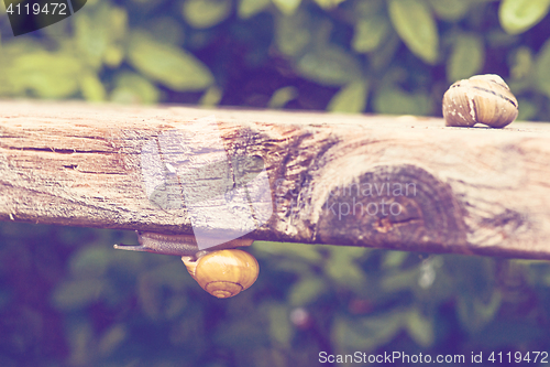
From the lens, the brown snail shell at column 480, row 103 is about 7.2 inches away.
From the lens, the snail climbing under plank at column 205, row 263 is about 6.7 inches away.
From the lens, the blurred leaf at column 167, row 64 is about 13.2 inches away.
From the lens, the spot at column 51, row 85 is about 12.8 inches away.
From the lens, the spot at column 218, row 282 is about 6.8 inches away.
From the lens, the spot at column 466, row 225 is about 5.9 inches away.
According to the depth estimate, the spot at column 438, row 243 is 5.9 inches from the camera.
